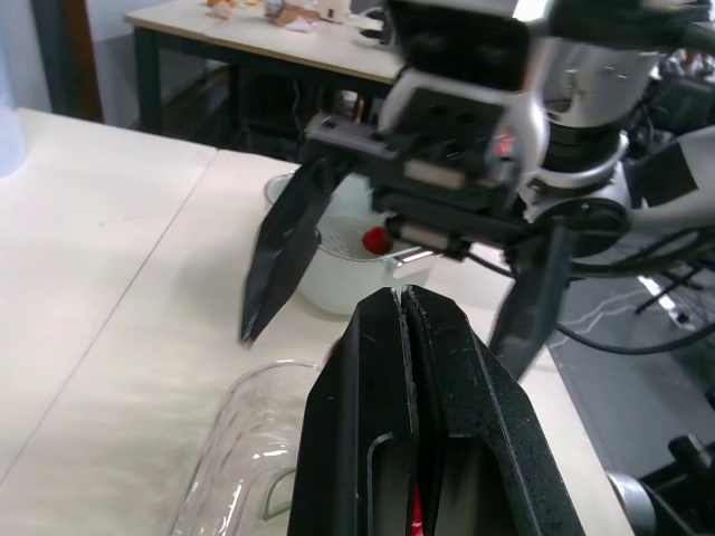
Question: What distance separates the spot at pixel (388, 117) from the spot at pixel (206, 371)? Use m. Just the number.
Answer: 0.244

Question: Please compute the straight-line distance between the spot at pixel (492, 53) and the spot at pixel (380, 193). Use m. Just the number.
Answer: 0.055

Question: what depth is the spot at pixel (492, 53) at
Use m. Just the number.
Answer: 0.125

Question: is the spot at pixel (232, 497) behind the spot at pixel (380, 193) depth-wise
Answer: Yes.

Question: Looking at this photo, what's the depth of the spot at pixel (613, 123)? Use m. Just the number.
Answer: 0.232

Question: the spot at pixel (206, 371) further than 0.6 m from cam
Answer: No.

